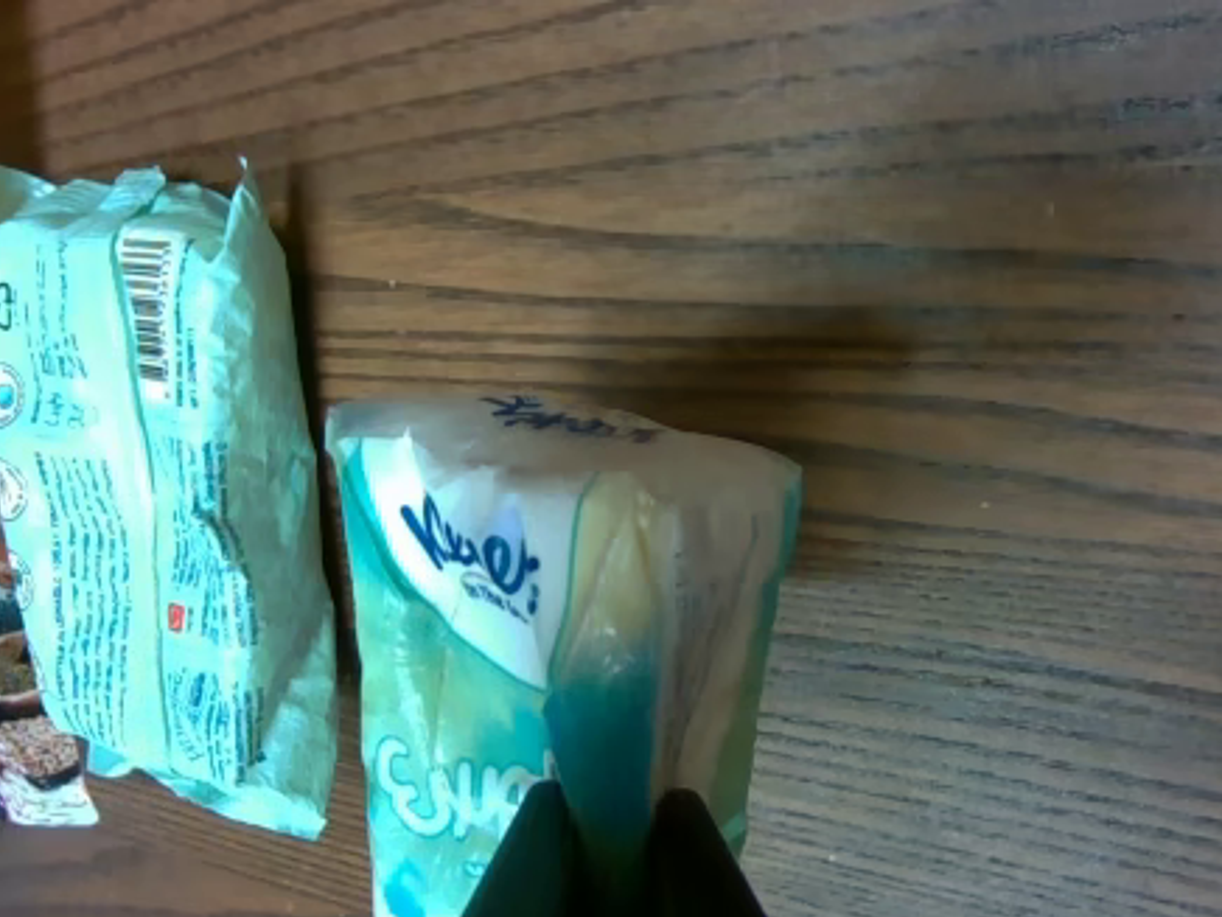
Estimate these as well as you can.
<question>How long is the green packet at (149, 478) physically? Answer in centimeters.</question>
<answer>12.5 cm</answer>
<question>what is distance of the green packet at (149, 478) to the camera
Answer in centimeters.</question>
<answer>17.0 cm</answer>
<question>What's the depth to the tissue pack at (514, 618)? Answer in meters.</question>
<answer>0.090 m</answer>
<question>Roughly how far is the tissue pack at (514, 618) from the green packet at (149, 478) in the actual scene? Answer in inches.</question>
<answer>4.5 in</answer>
